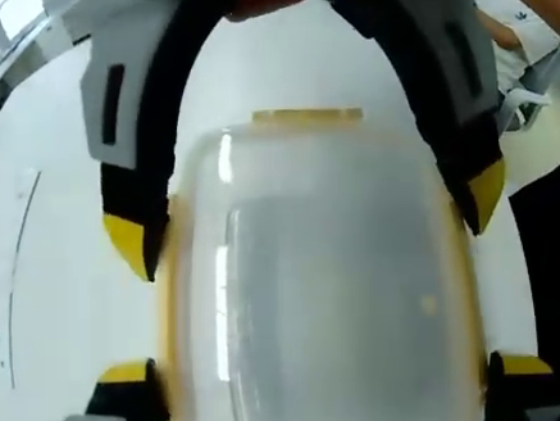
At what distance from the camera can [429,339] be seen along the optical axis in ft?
0.494

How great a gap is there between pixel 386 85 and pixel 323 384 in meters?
0.292

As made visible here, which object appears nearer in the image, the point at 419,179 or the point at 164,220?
the point at 164,220

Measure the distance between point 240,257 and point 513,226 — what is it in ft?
0.790

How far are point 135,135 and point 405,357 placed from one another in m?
0.192

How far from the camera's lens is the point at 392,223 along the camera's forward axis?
0.627 ft

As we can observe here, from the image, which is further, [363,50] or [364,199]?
[363,50]

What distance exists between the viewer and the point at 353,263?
0.594 feet

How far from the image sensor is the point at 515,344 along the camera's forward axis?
13.4 centimetres

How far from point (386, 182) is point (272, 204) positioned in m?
0.093

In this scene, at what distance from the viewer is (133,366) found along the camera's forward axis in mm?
84

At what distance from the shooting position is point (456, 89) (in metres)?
0.068

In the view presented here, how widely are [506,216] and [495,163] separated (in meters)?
0.159

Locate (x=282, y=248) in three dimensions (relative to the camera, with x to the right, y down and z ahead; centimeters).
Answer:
(0.2, 2.7, 19.1)

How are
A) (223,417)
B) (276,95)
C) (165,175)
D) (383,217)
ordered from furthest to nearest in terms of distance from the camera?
(276,95) > (383,217) > (223,417) > (165,175)

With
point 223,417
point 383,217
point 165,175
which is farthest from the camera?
point 383,217

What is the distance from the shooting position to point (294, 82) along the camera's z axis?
269mm

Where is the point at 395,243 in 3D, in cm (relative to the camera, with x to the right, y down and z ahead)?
(8.4, 2.3, 18.4)

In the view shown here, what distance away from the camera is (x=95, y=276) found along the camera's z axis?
7.65 inches

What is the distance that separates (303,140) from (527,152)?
1.088m

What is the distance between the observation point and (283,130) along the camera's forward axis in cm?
23.8

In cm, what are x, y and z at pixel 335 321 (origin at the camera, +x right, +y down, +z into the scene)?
(3.5, 7.3, 16.5)

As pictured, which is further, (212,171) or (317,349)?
(212,171)
